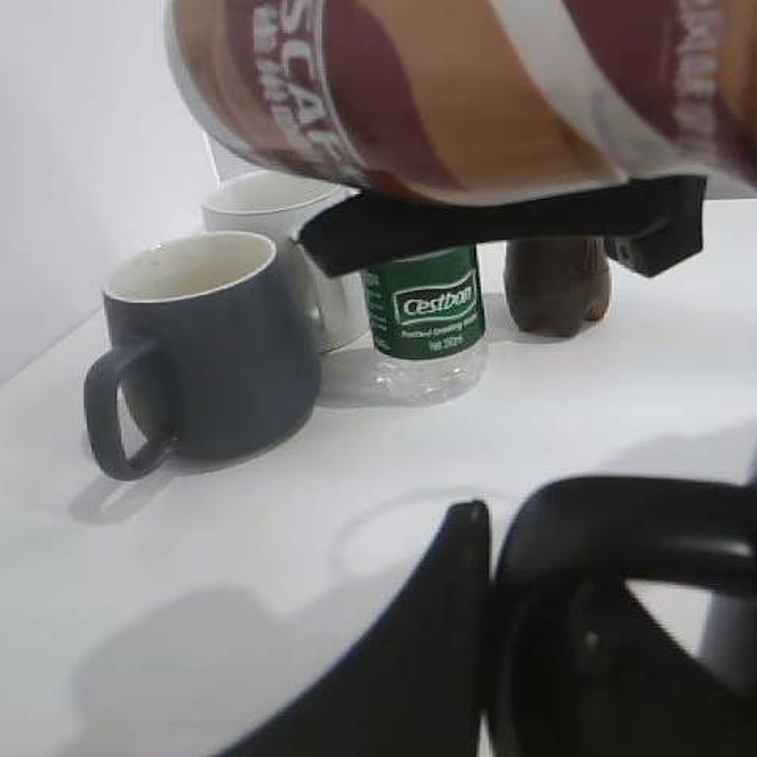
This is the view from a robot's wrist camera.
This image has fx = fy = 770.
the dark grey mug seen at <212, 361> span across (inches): 4
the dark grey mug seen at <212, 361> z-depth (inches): 13
